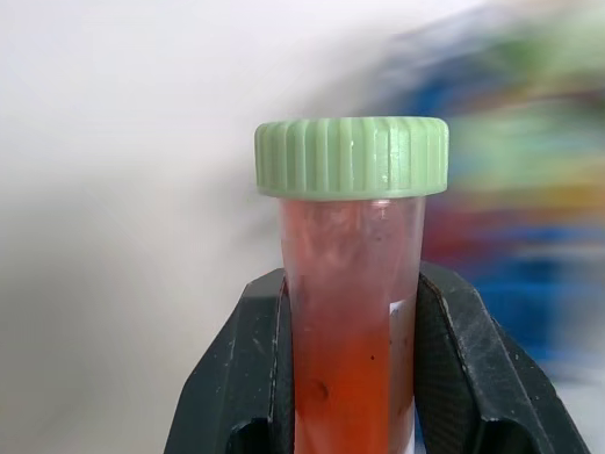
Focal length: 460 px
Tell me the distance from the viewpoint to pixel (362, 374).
7.8 centimeters
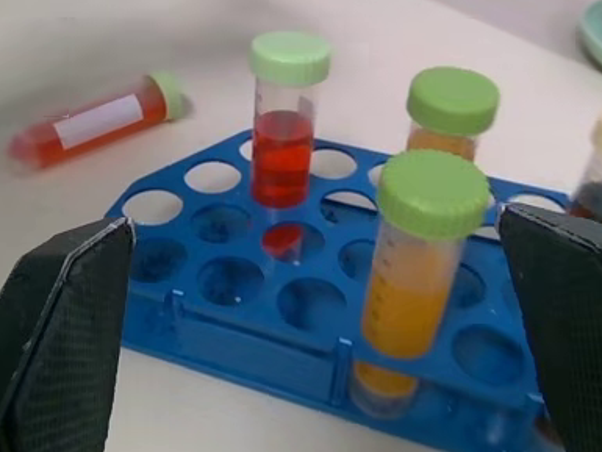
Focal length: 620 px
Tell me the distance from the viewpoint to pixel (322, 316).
24.7 centimeters
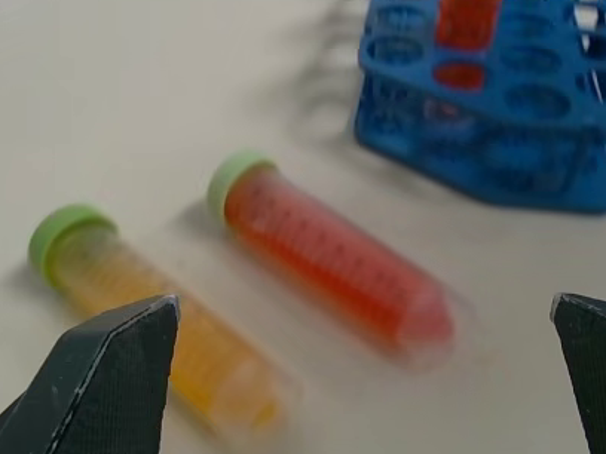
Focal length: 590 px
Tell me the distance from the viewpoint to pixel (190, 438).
17.0 centimeters
